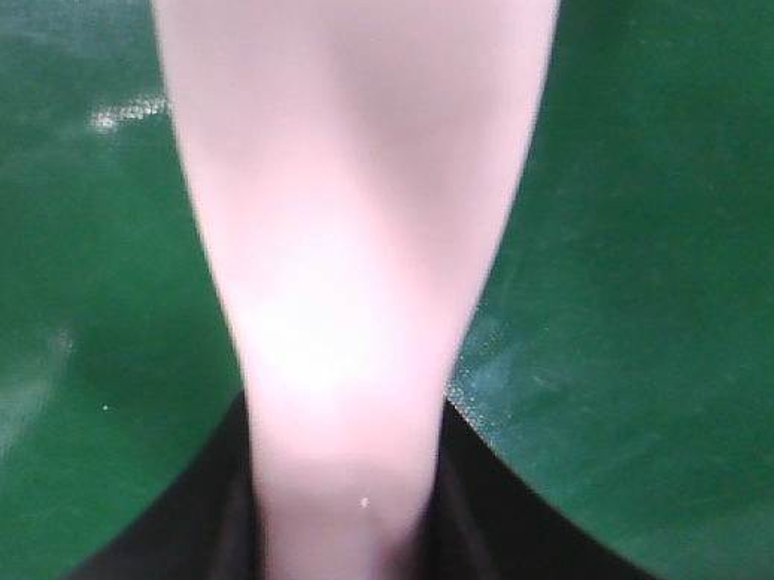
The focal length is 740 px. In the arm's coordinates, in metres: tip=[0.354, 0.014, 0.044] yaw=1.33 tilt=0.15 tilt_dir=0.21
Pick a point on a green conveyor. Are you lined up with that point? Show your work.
Green conveyor: at (46, 370)
Going straight down, the gripper lands at: (335, 441)
Offset right in the picture ≈ -0.058 m
Offset up in the picture ≈ -0.014 m, ignoring height (the point only appears above the landing spot because of the viewpoint)
Picture right, in the arm's axes = (cos(yaw), sin(yaw)) = (cos(1.33), sin(1.33)) = (0.238, 0.971)
Picture up, in the arm's axes = (-sin(yaw), cos(yaw)) = (-0.971, 0.238)
Move = offset right × picture right + offset up × picture up = -0.058 × (0.238, 0.971) + (-0.014) × (-0.971, 0.238) = (0.000, -0.060) m
New position = tip + move = (0.354, 0.014) + (0.000, -0.060) = (0.354, -0.046) m
Distance to move = √(0.000² + (-0.060)²) = 0.060 m
Lined up (within 0.02 m)? 0.060 ≥ 0.02, so no
